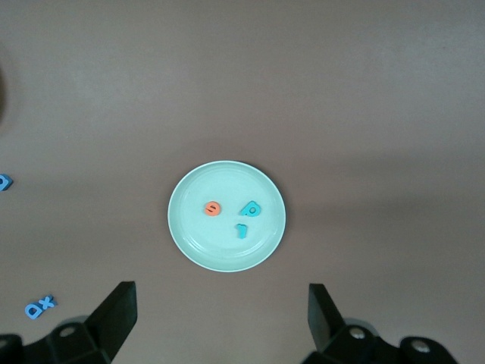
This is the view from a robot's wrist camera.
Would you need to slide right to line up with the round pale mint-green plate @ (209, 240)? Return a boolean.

False

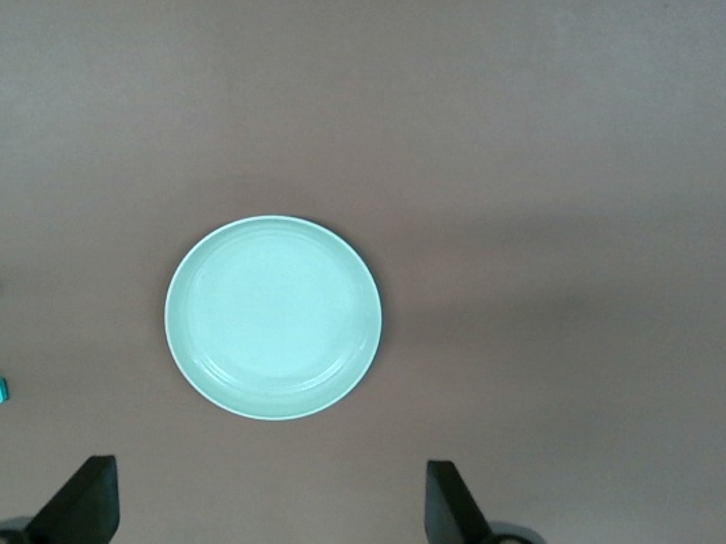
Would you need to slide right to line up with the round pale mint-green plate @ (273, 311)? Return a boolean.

False

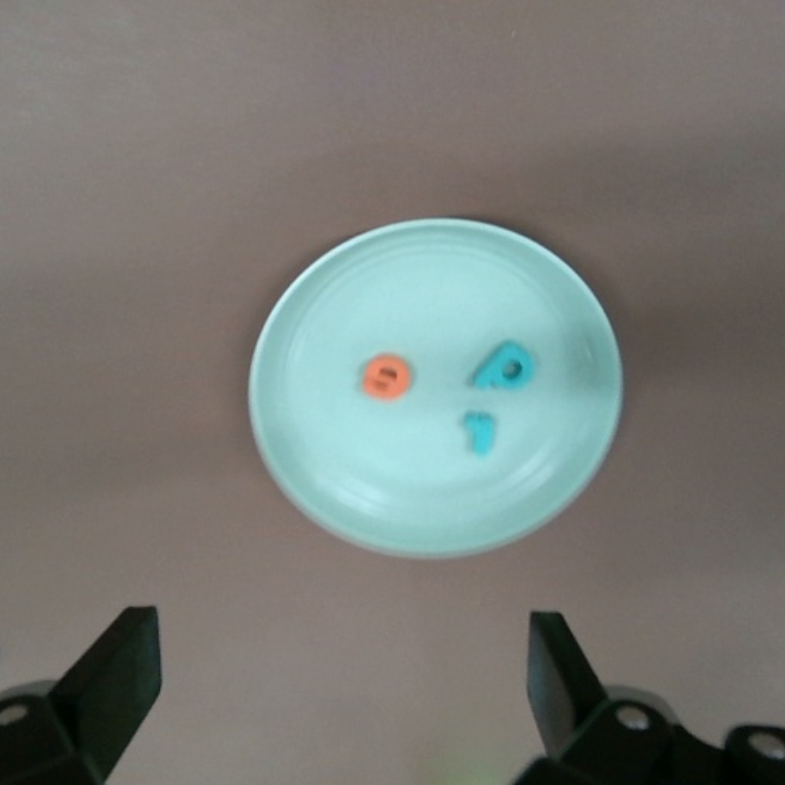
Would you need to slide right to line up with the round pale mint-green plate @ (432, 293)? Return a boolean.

True

